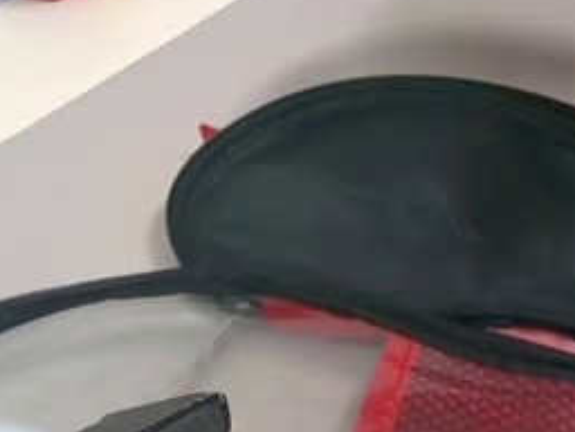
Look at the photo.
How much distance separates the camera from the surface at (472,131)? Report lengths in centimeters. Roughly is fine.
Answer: Roughly 41 cm.
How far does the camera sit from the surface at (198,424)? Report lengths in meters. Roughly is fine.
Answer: Roughly 0.10 m.
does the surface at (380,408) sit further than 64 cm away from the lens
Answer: No.
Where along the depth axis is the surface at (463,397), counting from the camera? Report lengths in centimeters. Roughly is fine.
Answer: Roughly 26 cm.
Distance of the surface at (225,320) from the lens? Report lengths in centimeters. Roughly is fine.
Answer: Roughly 33 cm.
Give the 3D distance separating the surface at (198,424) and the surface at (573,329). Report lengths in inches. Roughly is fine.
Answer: Roughly 8 in.
